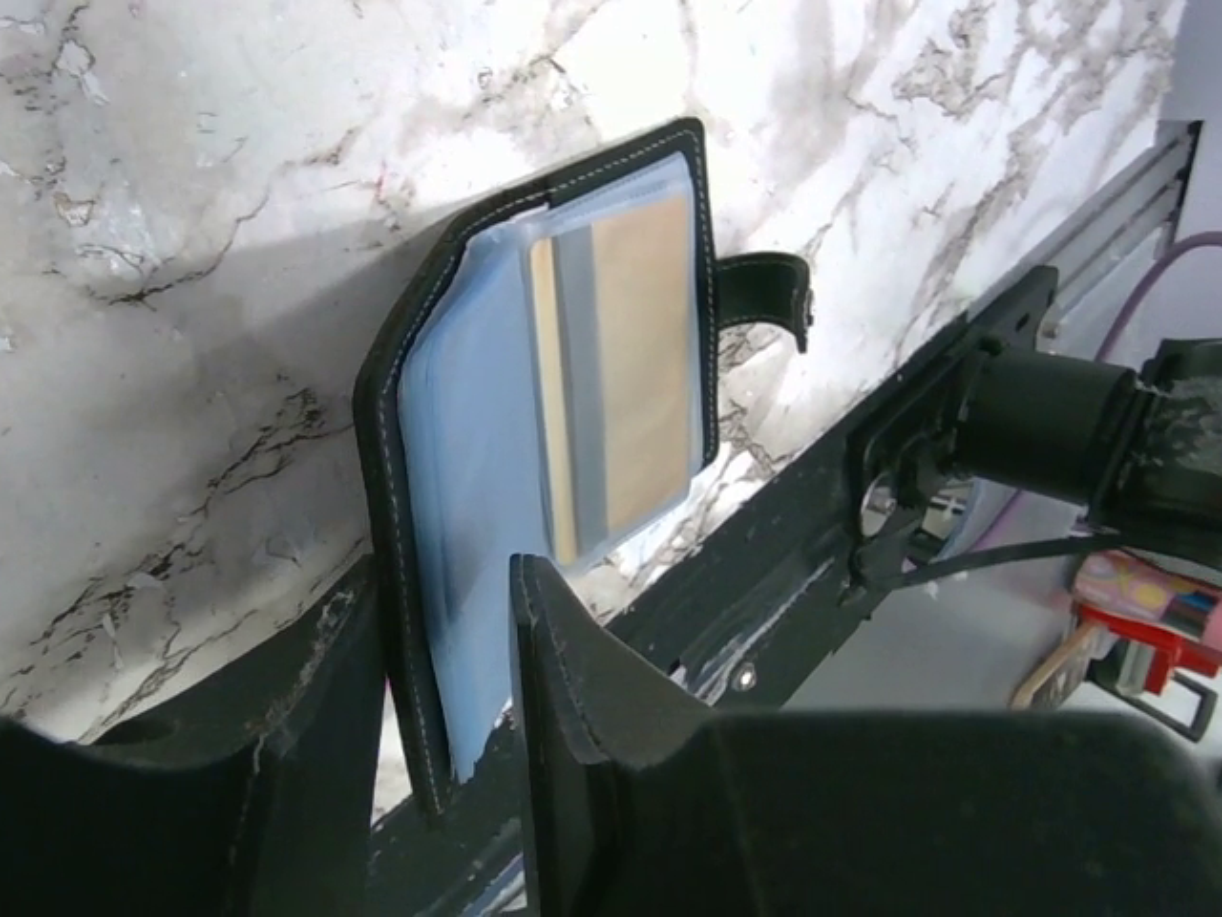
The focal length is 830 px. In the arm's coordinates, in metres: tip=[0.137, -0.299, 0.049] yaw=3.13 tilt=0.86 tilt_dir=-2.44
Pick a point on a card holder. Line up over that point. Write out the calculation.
Card holder: at (443, 371)
Going straight down, the gripper lands at: (422, 554)
Error right in the picture ≈ 0.012 m
Error up in the picture ≈ 0.032 m
Picture right, in the arm's axes = (cos(yaw), sin(yaw)) = (cos(3.13), sin(3.13)) = (-1.000, 0.012)
Picture up, in the arm's axes = (-sin(yaw), cos(yaw)) = (-0.012, -1.000)
Move = error right × picture right + error up × picture up = 0.012 × (-1.000, 0.012) + 0.032 × (-0.012, -1.000) = (-0.012, -0.032) m
New position = tip + move = (0.137, -0.299) + (-0.012, -0.032) = (0.125, -0.331) m
Length of the move = √((-0.012)² + (-0.032)²) = 0.034 m
Already lined up (within 0.02 m)? 0.034 ≥ 0.02, so no
